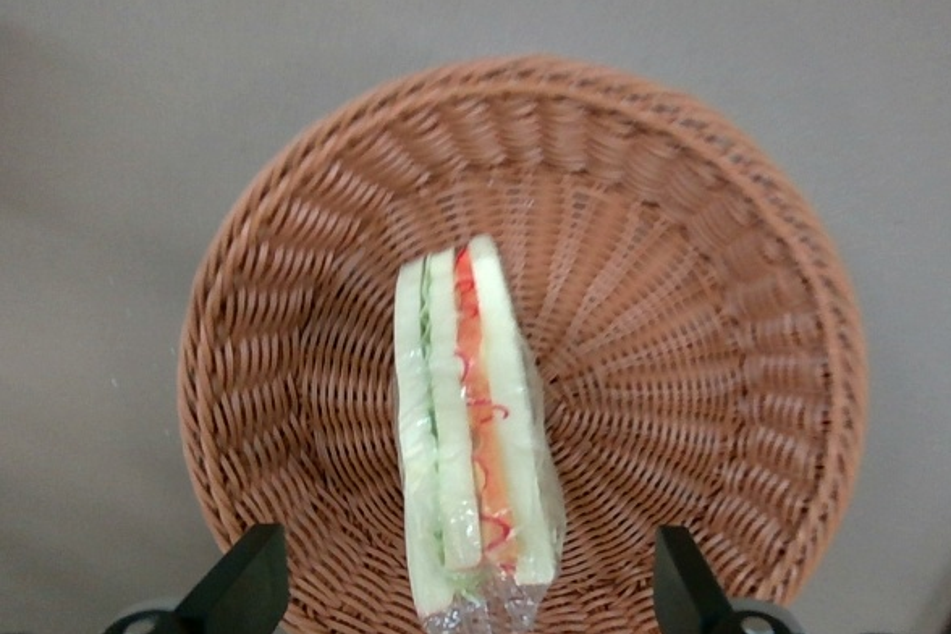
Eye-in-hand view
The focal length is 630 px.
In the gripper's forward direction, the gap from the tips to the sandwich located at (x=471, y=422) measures 0.065 metres.
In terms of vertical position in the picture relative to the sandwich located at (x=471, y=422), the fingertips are further down.
